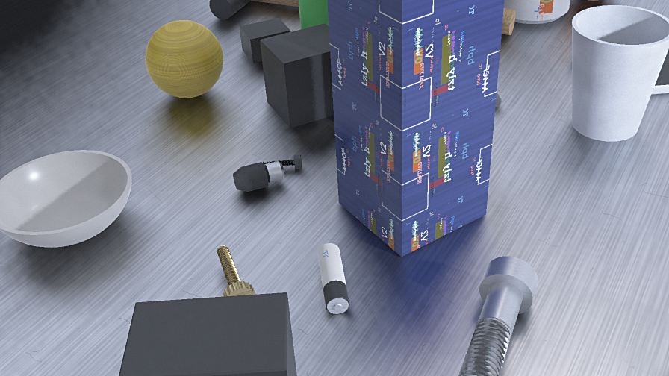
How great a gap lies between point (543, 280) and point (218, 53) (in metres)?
0.340

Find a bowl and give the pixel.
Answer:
(63,198)

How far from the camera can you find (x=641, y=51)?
0.540 m

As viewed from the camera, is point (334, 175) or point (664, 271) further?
point (334, 175)

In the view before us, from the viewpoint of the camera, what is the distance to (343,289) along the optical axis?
0.461 metres

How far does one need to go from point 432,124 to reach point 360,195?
85 millimetres

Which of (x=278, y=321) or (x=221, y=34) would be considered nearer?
(x=278, y=321)

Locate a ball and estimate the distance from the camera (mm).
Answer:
[184, 59], 639 mm

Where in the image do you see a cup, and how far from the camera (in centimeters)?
(615, 69), 55.2 centimeters

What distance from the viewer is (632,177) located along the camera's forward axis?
557 millimetres

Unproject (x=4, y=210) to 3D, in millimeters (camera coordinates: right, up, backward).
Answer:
(-227, -15, -533)

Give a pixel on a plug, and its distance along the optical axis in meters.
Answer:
(257, 175), 0.556 meters

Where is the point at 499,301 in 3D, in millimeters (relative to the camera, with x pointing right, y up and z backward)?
(92, -63, -429)

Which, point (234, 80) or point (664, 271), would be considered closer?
point (664, 271)

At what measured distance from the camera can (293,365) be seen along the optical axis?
1.216 ft

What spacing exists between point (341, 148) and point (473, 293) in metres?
0.128

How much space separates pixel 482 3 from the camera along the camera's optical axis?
1.411ft

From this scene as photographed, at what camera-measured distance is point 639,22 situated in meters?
0.590

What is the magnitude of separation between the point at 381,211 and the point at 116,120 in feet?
0.912

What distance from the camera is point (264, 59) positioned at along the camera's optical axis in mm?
641

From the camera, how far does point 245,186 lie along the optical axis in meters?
0.556
